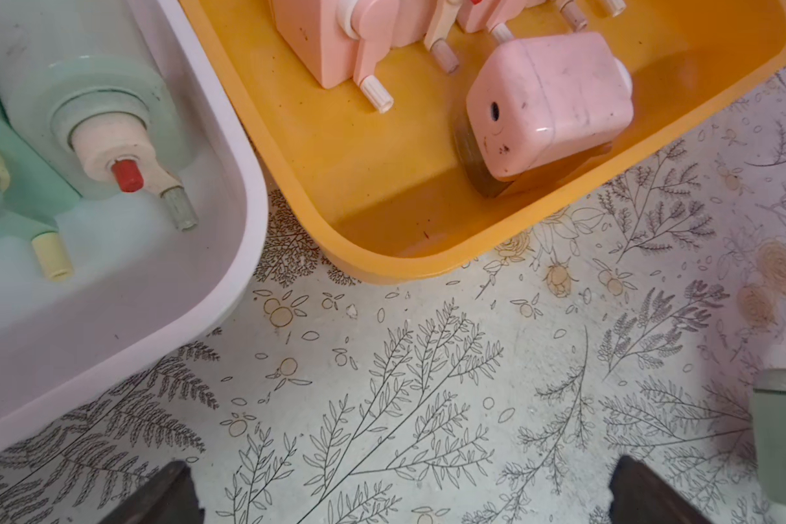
<question>Tell me whether the jaws would still fall short of the white tray near (234, 142) once pushed 200mm along their axis. Write 1 for yes and 0 for no.</question>
<answer>0</answer>
